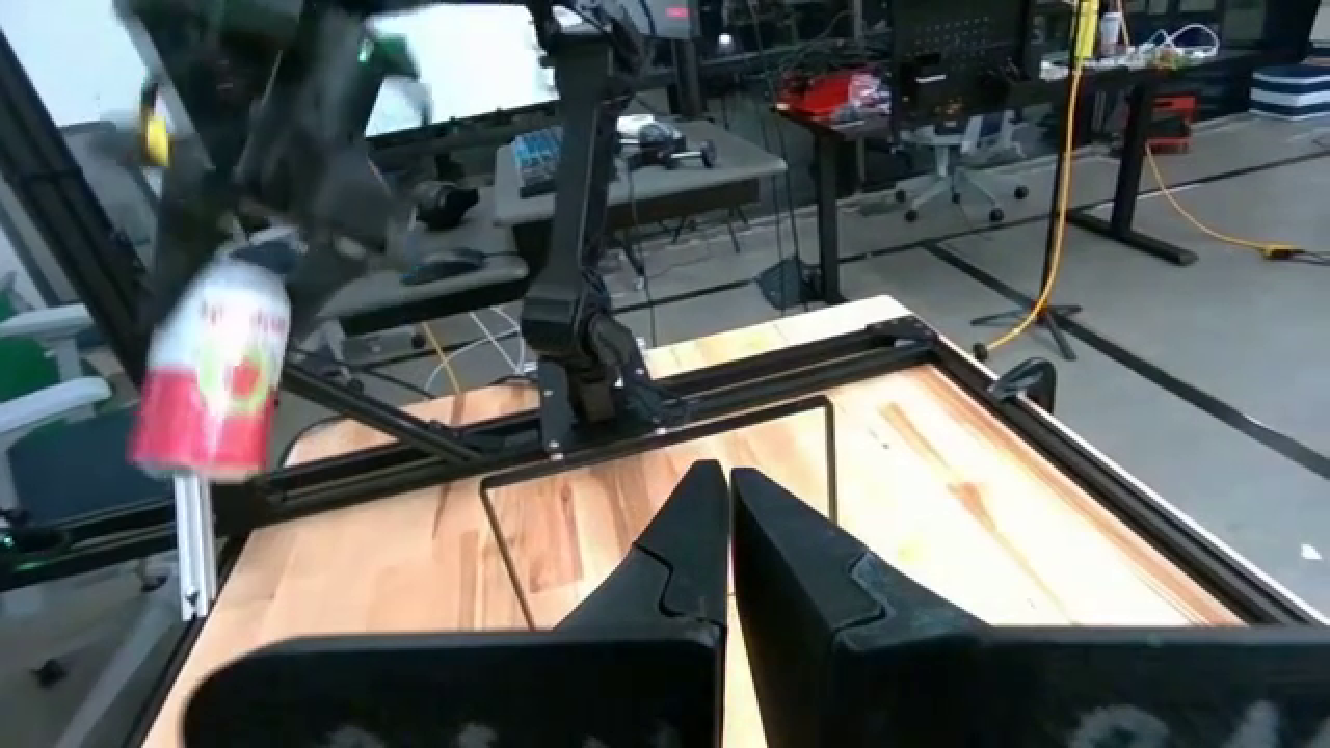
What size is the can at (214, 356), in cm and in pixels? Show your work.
Actual size ~ 12.1 cm
Endpoints: (195, 472), (230, 261)
Size in the image = sqrt((230 - 195)**2 + (472 - 261)**2) = 214 px
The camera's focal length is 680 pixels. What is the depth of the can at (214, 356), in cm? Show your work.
Depth = focal length * actual size / size in the image = 680 * 12.1 / 214 = 38.4 cm
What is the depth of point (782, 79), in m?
2.774
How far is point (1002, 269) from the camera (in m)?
2.930
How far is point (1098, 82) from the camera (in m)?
2.354
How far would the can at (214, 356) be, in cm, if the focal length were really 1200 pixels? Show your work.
Depth = focal length * actual size / size in the image = 1200 * 12.1 / 214 = 67.9 cm
